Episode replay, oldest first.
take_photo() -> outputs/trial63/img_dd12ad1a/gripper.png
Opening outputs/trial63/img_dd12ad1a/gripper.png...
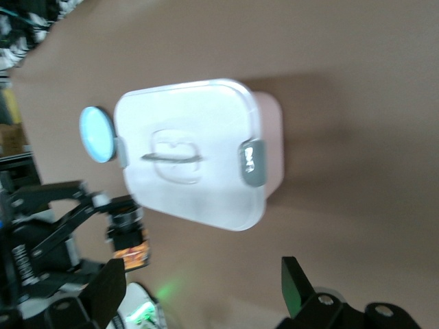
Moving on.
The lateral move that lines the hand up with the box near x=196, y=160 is 2.8 cm left.
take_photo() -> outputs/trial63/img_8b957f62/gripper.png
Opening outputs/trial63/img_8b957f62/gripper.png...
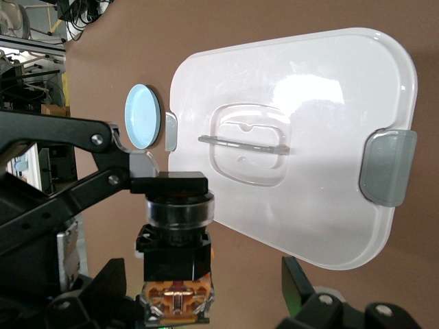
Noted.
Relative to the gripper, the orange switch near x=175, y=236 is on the left.
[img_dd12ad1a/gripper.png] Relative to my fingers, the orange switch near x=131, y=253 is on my left.
